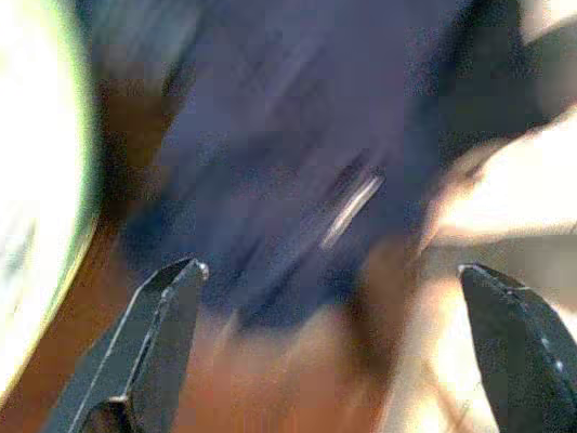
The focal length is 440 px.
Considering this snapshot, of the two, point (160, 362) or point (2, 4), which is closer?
point (160, 362)

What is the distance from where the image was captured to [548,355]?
0.073 m

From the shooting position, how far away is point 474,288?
0.335 feet

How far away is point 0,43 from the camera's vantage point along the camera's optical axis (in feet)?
0.827

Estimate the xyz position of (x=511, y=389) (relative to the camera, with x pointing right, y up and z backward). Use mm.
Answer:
(43, -34, -84)

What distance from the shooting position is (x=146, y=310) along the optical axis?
82mm

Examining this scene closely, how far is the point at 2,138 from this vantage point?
25.0 cm

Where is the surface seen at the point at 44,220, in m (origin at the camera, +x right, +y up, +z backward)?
(-0.136, -0.002, -0.250)

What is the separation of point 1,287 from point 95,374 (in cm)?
22.3

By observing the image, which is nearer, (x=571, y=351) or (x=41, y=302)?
(x=571, y=351)

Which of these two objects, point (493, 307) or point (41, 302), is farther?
point (41, 302)

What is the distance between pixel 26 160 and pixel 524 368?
0.261 metres

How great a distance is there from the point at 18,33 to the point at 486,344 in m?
0.282

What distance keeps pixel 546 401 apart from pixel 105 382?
7.2 centimetres

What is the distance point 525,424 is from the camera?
0.255 feet

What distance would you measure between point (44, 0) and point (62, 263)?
0.147m

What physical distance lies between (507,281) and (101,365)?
0.080 meters

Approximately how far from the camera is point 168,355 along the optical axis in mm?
84

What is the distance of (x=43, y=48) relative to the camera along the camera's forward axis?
0.252 metres

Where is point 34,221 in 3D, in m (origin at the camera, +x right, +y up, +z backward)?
(-0.142, -0.003, -0.251)

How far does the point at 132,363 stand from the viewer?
7.2 cm
